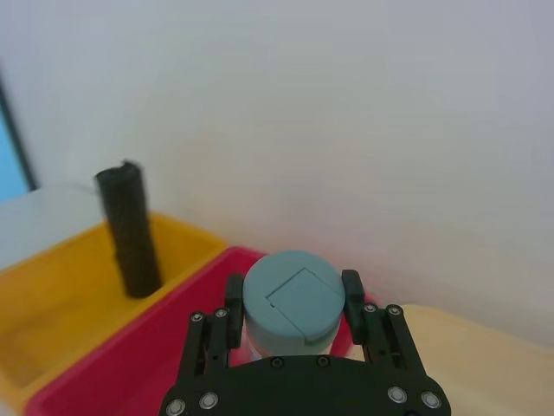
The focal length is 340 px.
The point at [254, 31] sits 37.1 cm from the camera.
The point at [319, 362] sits 11.1 cm from the camera.
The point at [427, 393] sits 10.0 cm from the camera.
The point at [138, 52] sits 47.9 cm from the camera.
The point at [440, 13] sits 27.3 cm from the camera.
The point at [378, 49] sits 30.9 cm from the camera.
